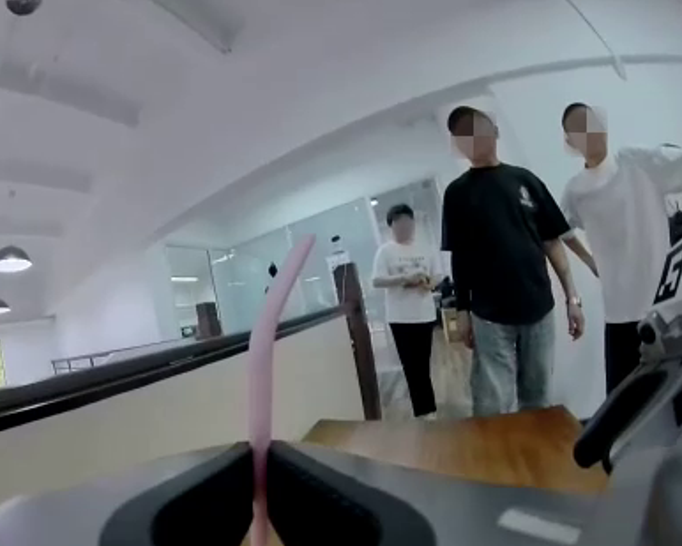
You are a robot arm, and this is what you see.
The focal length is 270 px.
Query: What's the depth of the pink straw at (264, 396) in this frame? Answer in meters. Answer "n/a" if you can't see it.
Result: about 0.09 m
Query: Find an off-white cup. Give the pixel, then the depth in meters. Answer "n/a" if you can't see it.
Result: n/a
